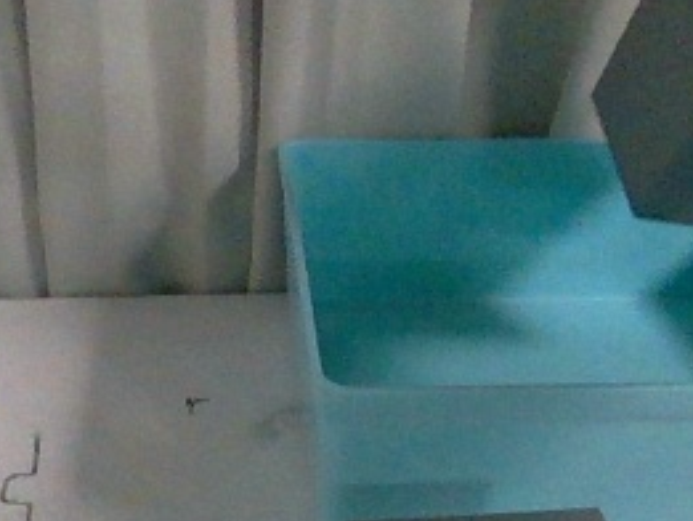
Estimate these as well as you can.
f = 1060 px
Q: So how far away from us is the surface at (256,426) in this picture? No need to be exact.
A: Approximately 53 cm
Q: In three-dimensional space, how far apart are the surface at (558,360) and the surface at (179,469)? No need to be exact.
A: Approximately 22 cm
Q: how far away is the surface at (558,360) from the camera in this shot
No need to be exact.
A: Approximately 59 cm
